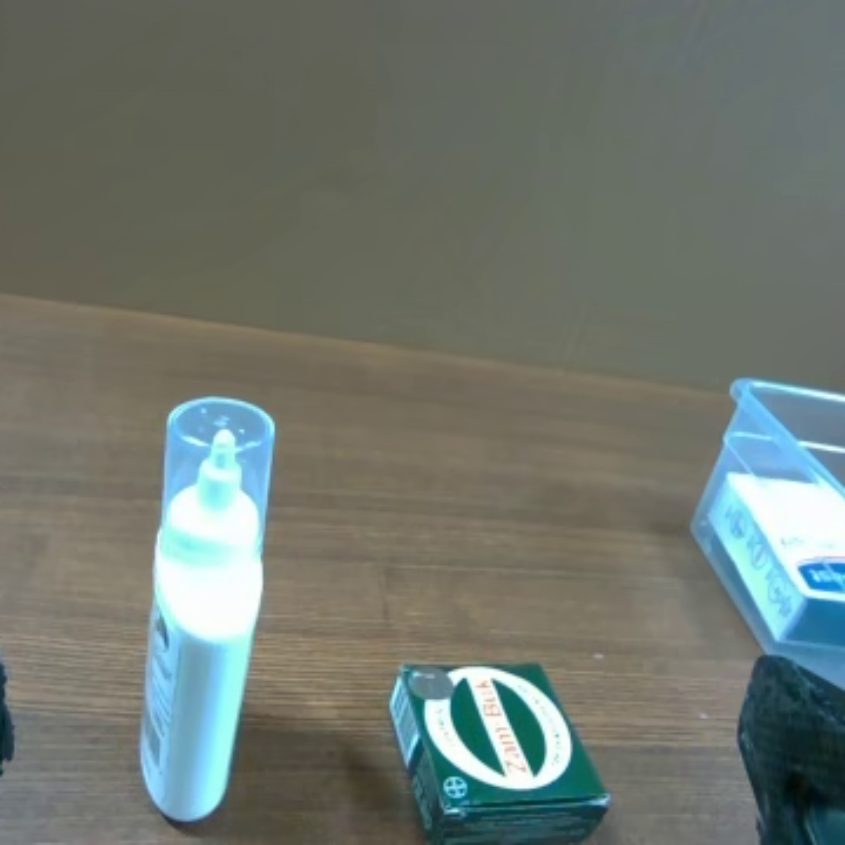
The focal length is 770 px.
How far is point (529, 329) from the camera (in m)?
0.64
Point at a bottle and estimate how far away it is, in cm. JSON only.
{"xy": [219, 449], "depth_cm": 19.4}
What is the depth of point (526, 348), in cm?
64.7
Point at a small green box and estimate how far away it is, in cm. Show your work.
Pixel: (505, 782)
Edges: (402, 754), (585, 754)
Apparent span = 585 − 402 = 183 px
True span ≈ 6.7 cm
Depth = focal length × true span / apparent span = 770 × 6.7 / 183 = 28.2 cm
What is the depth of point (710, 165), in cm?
58.1
